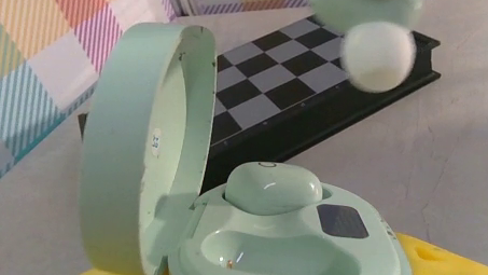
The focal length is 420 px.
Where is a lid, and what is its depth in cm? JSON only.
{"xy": [148, 128], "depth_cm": 5.1}
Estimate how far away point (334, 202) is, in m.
0.086
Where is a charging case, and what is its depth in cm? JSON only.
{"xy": [325, 272], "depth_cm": 6.4}
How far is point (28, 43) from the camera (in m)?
0.549
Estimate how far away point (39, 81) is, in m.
0.561
